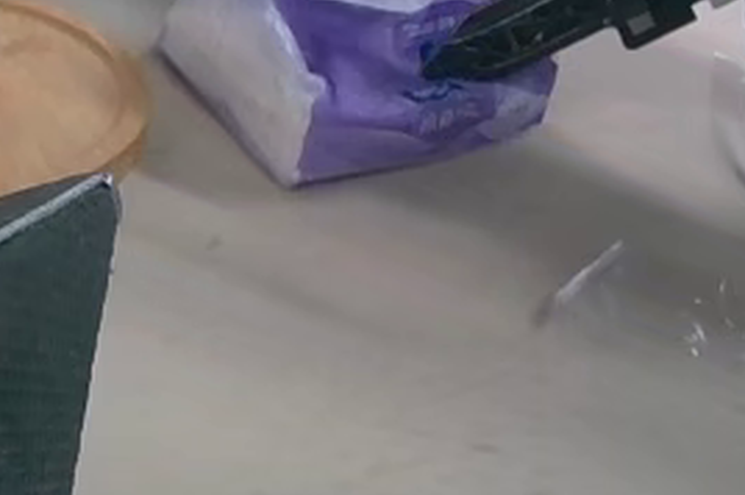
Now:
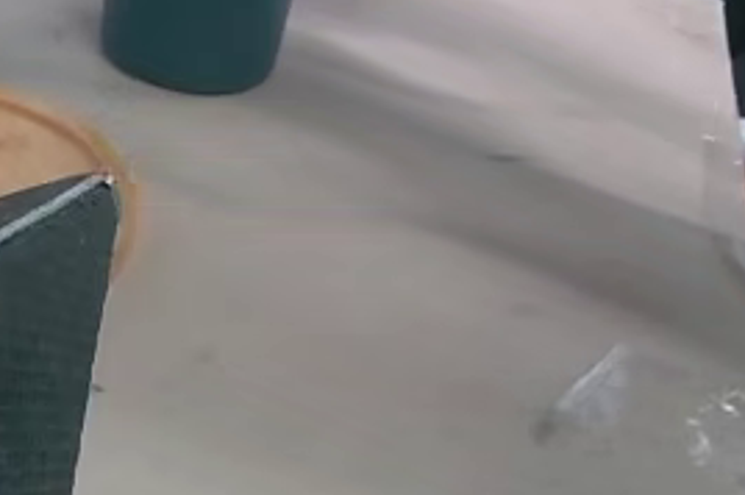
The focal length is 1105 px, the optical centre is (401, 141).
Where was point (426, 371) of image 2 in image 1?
[430, 260]
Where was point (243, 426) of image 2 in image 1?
[252, 304]
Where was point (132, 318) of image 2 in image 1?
[147, 206]
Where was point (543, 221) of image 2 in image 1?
[550, 128]
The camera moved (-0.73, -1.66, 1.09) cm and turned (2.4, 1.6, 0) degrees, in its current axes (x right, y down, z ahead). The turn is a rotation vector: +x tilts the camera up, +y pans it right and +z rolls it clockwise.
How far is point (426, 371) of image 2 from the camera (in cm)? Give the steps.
In image 1: (430, 260)
Lens distortion: small
With the camera's turn undone = (430, 260) rotated by (-2.4, -1.6, 0) degrees = (399, 307)
Shift in y = 307 - 371 = -64 px
Pixels from centre = 307 - 141 = 166 px
Depth = (focal length × move down - pixels from centre × move ahead) / shift = (1105 × (-1.66) - 166 × 1.09) / (-64) = (-1834.3 - 180.94) / (-64) = -2015.24 / (-64) = 31.5 cm
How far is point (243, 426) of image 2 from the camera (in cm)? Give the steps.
In image 1: (252, 304)
Lens distortion: small
With the camera's turn undone = (252, 304) rotated by (-2.4, -1.6, 0) degrees = (219, 352)
Shift in y = 352 - 426 = -74 px
Pixels from centre = 352 - 141 = 211 px
Depth = (focal length × move down - pixels from centre × move ahead) / shift = (1105 × (-1.66) - 211 × 1.09) / (-74) = (-1834.3 - 229.99) / (-74) = -2064.29 / (-74) = 27.9 cm
